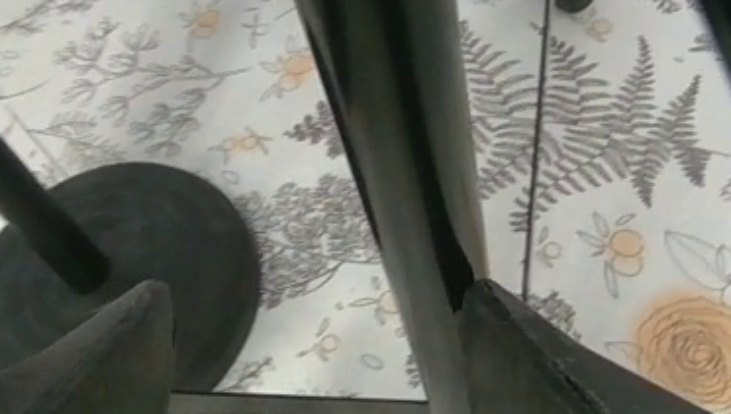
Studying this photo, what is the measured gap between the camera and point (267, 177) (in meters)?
0.33

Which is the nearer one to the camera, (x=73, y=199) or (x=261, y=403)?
(x=261, y=403)

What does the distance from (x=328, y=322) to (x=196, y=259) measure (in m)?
0.05

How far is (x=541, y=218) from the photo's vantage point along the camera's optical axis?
0.990ft

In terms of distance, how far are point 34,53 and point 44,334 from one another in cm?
16.8

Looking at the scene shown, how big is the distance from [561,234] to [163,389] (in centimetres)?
18.6

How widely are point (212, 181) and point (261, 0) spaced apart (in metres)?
0.10

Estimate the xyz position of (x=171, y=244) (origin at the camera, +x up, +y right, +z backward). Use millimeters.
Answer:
(-13, -70, -301)

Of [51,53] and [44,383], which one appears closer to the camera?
[44,383]

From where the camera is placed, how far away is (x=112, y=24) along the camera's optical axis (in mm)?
400

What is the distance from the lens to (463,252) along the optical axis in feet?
0.47

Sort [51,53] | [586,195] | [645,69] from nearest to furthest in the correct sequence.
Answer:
1. [586,195]
2. [645,69]
3. [51,53]

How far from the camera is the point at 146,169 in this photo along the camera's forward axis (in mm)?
325

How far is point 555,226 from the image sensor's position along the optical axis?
300 millimetres

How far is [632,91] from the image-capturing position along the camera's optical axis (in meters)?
0.32

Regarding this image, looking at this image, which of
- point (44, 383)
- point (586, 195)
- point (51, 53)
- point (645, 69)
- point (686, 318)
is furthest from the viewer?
point (51, 53)

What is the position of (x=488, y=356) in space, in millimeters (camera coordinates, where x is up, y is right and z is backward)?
(-22, 18, -128)

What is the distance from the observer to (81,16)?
40.8 cm

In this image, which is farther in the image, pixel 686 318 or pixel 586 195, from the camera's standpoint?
pixel 586 195

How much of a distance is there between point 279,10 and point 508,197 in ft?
0.48

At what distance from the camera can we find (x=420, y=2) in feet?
0.33

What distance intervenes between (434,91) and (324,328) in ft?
0.63

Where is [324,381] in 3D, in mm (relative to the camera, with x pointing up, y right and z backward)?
(-58, -14, -282)
